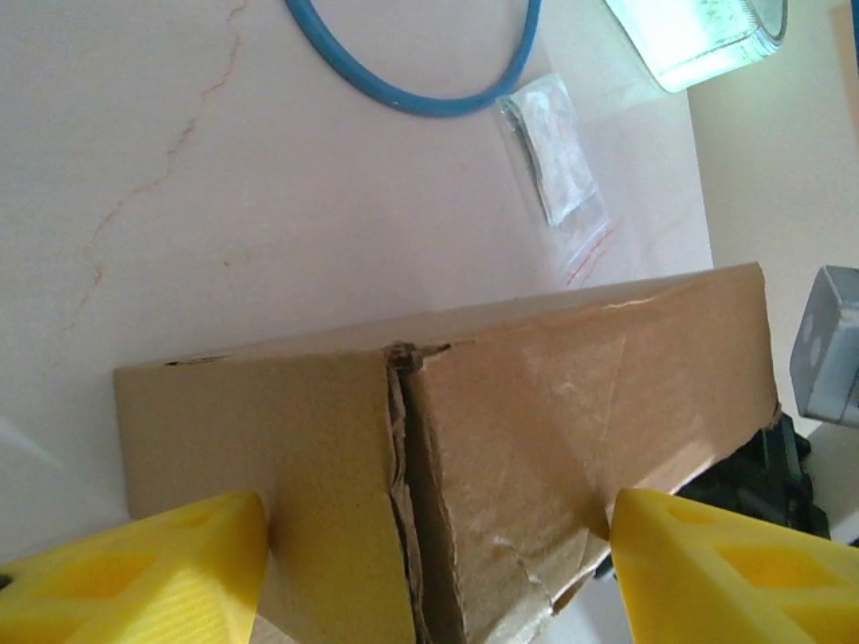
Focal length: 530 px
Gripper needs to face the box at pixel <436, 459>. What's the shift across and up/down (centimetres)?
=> 0.1 centimeters to the left; 2.4 centimeters up.
